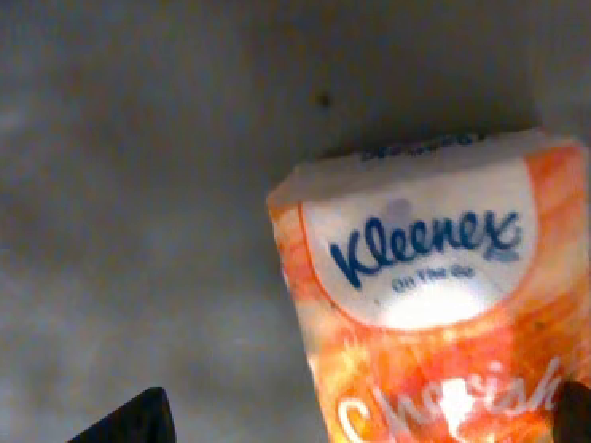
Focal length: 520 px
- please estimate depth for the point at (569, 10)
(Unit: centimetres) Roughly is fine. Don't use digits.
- Nine centimetres
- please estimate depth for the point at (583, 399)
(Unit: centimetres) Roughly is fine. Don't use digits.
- Eight centimetres
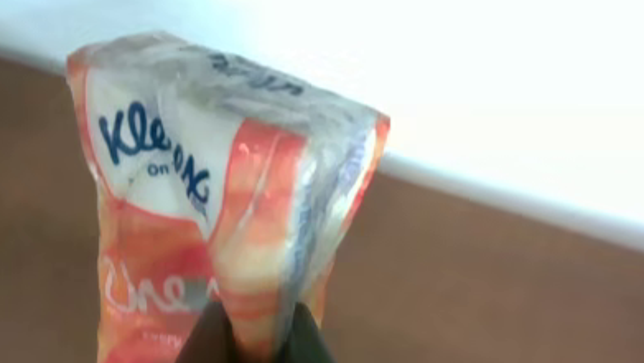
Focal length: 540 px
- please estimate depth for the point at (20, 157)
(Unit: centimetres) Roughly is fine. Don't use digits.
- Forty-seven centimetres
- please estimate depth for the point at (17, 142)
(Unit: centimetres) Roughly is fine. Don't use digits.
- Forty-eight centimetres
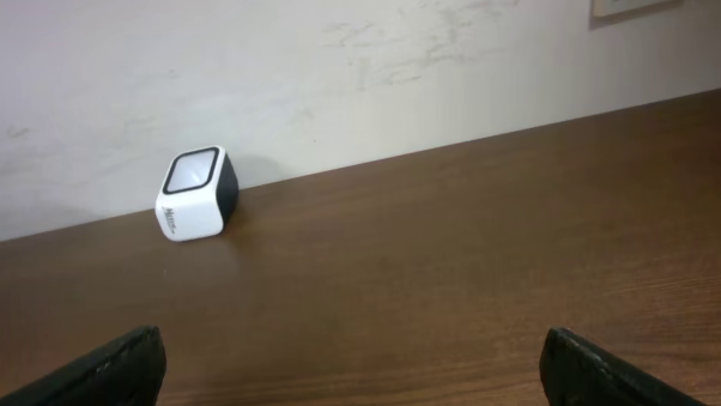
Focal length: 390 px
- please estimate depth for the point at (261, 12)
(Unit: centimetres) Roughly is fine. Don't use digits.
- Fifty-three centimetres
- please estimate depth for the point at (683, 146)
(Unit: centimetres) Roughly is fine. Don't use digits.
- Forty-seven centimetres
